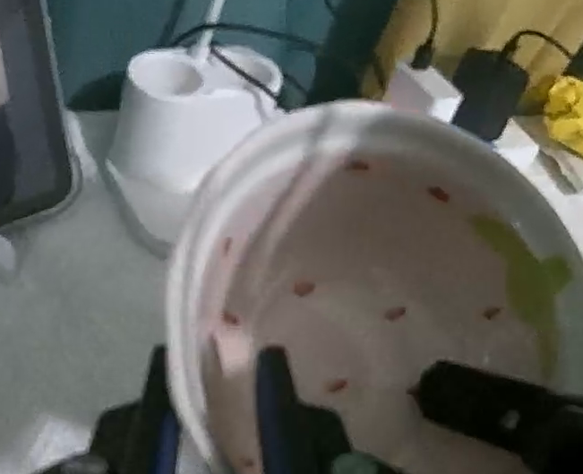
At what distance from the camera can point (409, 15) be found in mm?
369

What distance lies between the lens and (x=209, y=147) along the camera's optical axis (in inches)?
11.49

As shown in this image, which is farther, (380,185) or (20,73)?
(20,73)

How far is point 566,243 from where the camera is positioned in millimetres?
148

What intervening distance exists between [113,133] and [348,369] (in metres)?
0.228

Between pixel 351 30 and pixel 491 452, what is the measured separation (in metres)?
0.329

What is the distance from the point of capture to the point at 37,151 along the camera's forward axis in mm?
243

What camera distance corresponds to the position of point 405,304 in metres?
0.176

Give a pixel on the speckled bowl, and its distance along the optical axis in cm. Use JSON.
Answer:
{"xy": [385, 290], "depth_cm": 17.6}

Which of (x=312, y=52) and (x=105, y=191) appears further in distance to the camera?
(x=312, y=52)

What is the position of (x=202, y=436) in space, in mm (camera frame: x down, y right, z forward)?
(36, -15, 94)

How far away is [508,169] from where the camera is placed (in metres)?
0.154

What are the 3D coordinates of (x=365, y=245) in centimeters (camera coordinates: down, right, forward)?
(0.3, 2.3, 17.1)

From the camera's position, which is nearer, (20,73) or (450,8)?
(20,73)

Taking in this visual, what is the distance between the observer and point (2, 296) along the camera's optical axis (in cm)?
22.9

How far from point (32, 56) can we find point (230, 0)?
124mm

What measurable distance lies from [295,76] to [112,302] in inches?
8.54

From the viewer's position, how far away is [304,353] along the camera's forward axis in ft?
0.529
